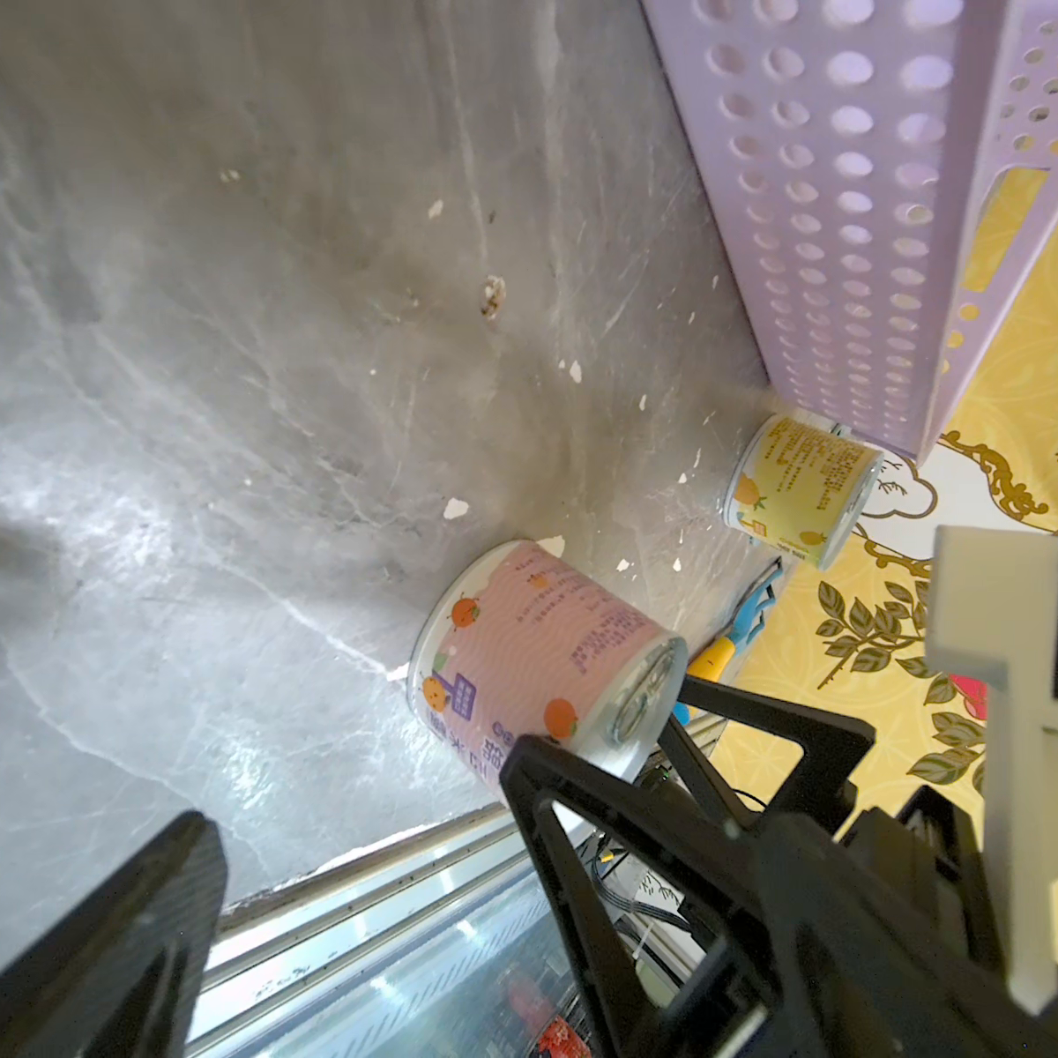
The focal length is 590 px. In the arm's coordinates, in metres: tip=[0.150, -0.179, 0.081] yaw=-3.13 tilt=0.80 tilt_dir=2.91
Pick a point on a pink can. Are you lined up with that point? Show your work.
Pink can: at (540, 655)
Going straight down, the gripper lands at: (250, 596)
Error right in the image ~ 0.061 m
Error up in the image ~ -0.037 m
Image right, in the arm's axes = (cos(yaw), sin(yaw)) = (cos(-3.13), sin(-3.13)) = (-1.000, -0.012)
Image up, in the arm's axes = (-sin(yaw), cos(yaw)) = (0.012, -1.000)
Move = error right * image right + error up * image up = 0.061 * (-1.000, -0.012) + (-0.037) * (0.012, -1.000) = (-0.061, 0.036) m
Goal = tip + move = (0.150, -0.179) + (-0.061, 0.036) = (0.089, -0.143) m
Length of the move = sqrt((-0.061)**2 + 0.036**2) = 0.071 m
Lined up (within 0.02 m)? 0.071 >= 0.02, so no
